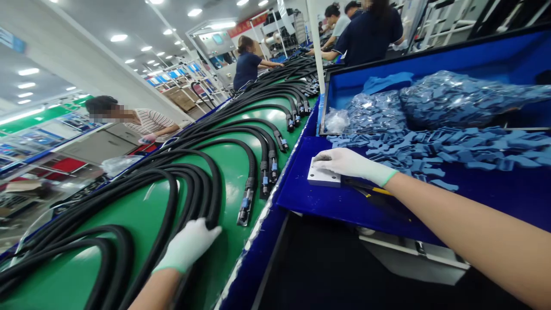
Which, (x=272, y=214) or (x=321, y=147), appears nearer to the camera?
(x=272, y=214)

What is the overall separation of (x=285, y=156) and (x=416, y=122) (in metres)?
0.537

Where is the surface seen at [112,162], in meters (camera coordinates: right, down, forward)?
(-1.455, 0.085, 1.174)

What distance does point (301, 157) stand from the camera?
52.7 centimetres

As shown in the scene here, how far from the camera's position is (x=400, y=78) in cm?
48.4

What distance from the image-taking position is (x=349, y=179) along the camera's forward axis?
38.4 centimetres

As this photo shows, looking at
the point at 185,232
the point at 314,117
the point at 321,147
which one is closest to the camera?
the point at 185,232

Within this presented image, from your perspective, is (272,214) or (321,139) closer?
(272,214)

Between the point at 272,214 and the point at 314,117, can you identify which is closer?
the point at 272,214

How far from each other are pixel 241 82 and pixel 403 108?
233.5cm

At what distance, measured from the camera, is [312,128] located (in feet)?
2.370

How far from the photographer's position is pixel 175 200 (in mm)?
626

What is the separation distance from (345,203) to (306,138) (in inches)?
14.27

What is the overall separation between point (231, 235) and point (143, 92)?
8.918 ft

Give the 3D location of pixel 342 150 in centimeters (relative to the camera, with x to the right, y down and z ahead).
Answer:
(15.0, -1.3, 32.2)

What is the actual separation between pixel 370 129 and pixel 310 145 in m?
0.235

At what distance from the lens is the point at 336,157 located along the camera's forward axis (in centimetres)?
32.3

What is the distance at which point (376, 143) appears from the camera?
44.5 cm

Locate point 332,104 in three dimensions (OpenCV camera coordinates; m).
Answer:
(0.269, -0.335, 0.687)

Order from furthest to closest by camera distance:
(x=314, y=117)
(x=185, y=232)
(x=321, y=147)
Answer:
(x=314, y=117)
(x=321, y=147)
(x=185, y=232)

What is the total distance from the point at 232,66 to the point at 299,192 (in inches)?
122.17

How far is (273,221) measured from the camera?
41.4cm

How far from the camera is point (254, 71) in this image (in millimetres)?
2114
